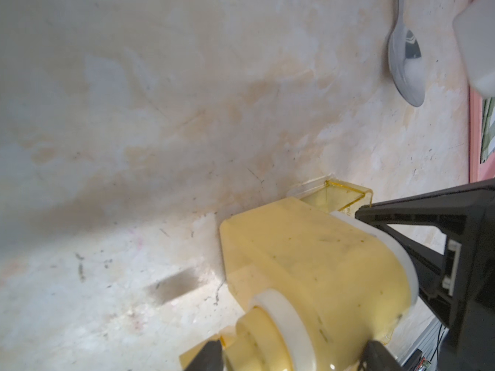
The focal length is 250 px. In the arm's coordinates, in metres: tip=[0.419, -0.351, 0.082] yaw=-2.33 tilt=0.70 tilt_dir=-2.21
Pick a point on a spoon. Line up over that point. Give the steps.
Spoon: pixel (406, 66)
Going straight down, the gripper lands at: (281, 341)
Gap right in the picture ≈ 0.153 m
Gap up in the picture ≈ 0.100 m
Picture right, in the arm's axes = (cos(yaw), sin(yaw)) = (cos(-2.33), sin(-2.33)) = (-0.688, -0.725)
Picture up, in the arm's axes = (-sin(yaw), cos(yaw)) = (0.725, -0.688)
Move = gap right · picture right + gap up · picture up = 0.153 · (-0.688, -0.725) + 0.100 · (0.725, -0.688) = (-0.033, -0.180) m
New position = tip + move = (0.419, -0.351) + (-0.033, -0.180) = (0.386, -0.531) m
Distance to move = √((-0.033)² + (-0.180)²) = 0.183 m
Lined up to begin with (within 0.02 m)? 0.183 ≥ 0.02, so no
